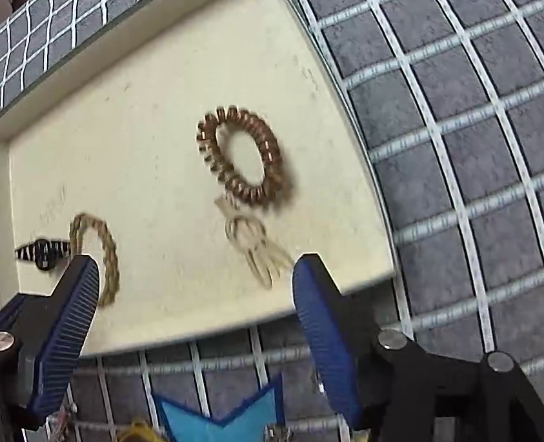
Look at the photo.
1. What's the camera depth reading for the beige clip at pixel (257, 246) (centimetres)? Just the number.
20.6
2. Range to pixel (415, 60) (centimetres)? Just the number.
19.0
3. Next, the distance between pixel (159, 131) and the beige clip at pixel (257, 246). Report lengths in centimetres. Just the number.
10.0
4. how far pixel (445, 82) from pixel (324, 191)
Report lengths in centimetres. Just the number.
8.7
5. Which of the two, pixel (159, 131) or pixel (217, 164), is further from the camera?
pixel (159, 131)
6. Depth reading at pixel (445, 82) (centimetres)? Just the number.
18.4
